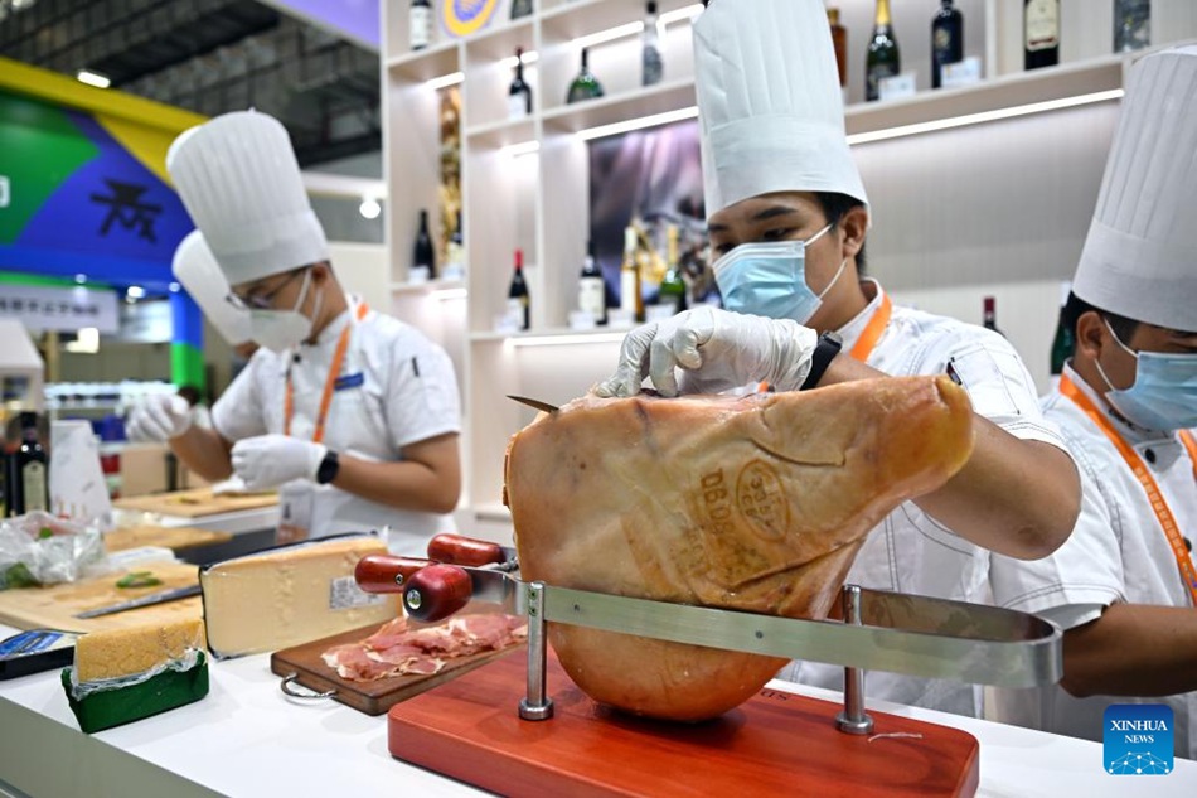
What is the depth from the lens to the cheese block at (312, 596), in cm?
146.8
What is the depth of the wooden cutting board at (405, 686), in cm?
125.6
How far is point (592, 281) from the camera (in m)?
3.730
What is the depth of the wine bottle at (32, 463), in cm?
256.2
